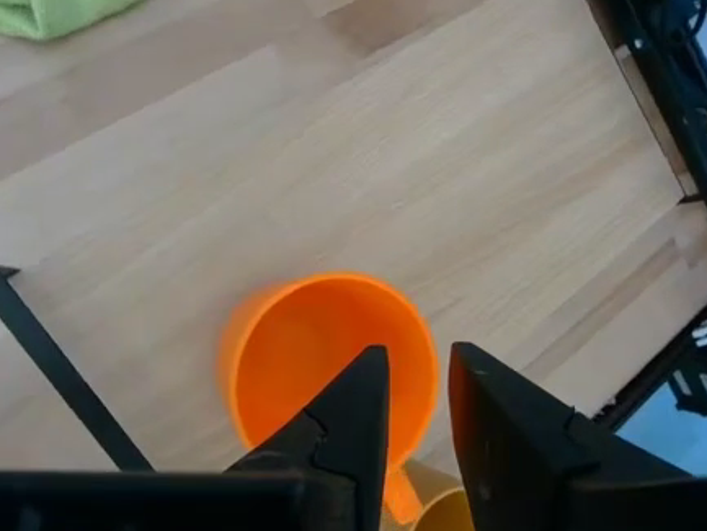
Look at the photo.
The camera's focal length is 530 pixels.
which nearer the handle at <399, 492> or the spot at pixel <572, 415> = The spot at pixel <572, 415>.
the spot at pixel <632, 451> depth estimate = 6.3 cm.
camera range to the spot at pixel <149, 383> = 26.7 cm.
depth of the spot at pixel <40, 136> = 38.3 cm.
closer: the spot at pixel <647, 312> or the spot at pixel <333, 298> = The spot at pixel <333, 298>.
the spot at pixel <240, 211> camera range = 29.0 cm.
line length the spot at pixel <632, 451> to the handle at <399, 492> = 17.8 cm.
real distance the spot at pixel <240, 211> to the spot at pixel <572, 415> = 24.2 cm.
